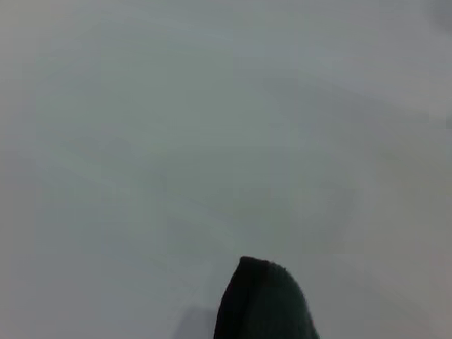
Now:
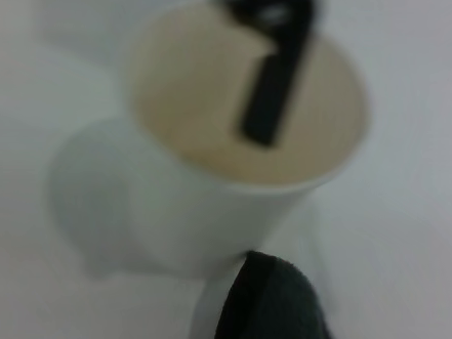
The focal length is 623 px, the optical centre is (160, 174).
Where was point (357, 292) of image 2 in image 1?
out of view
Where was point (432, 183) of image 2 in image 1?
out of view
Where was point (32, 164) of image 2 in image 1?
[449, 138]
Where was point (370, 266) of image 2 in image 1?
out of view
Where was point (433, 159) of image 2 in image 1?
out of view
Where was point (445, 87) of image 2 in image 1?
out of view
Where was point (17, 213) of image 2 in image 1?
[440, 166]
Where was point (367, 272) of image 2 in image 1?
out of view
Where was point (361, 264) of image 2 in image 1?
out of view
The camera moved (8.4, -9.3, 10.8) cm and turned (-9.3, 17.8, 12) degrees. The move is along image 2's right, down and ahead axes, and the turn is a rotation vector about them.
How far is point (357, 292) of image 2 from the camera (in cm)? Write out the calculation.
Match in image 1: out of view, so can't triangulate
Estimated depth ≈ 24.2 cm
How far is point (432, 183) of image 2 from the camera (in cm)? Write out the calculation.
Match in image 1: out of view, so can't triangulate
Estimated depth ≈ 27.5 cm
